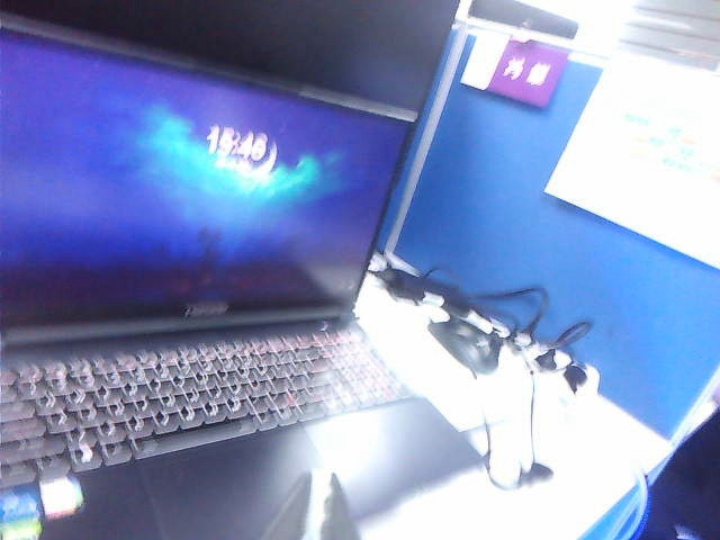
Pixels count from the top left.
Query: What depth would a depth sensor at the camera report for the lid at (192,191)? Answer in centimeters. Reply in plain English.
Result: 41.8 centimeters.
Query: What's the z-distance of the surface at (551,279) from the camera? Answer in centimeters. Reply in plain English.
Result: 80.5 centimeters from the camera.
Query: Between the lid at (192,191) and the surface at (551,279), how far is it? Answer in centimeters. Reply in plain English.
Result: Straight line: 58.4 centimeters.
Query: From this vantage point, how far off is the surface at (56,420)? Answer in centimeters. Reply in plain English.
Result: It's about 34.6 centimeters away.
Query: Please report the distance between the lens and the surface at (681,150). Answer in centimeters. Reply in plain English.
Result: Close to 65.6 centimeters.
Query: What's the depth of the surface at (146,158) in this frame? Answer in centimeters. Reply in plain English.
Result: Somewhere near 38.7 centimeters.
